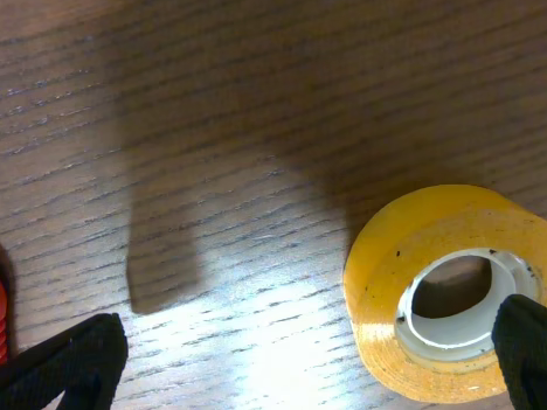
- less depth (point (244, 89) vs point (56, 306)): point (244, 89)
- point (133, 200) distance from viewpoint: 0.100 m
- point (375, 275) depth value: 0.084 m
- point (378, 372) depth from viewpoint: 0.092 m
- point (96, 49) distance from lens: 0.088 m
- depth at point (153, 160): 0.096 m
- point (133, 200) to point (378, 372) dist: 0.075 m
